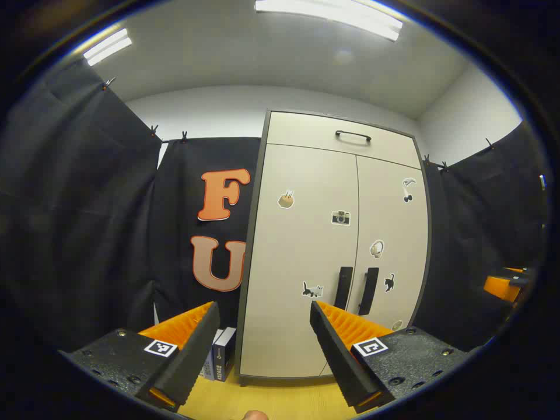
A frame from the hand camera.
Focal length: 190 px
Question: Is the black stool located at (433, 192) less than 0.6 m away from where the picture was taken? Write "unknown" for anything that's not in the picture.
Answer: unknown

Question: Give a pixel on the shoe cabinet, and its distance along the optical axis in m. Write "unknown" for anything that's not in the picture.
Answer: (302, 326), 0.372 m

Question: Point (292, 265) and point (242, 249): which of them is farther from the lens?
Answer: Point (242, 249).

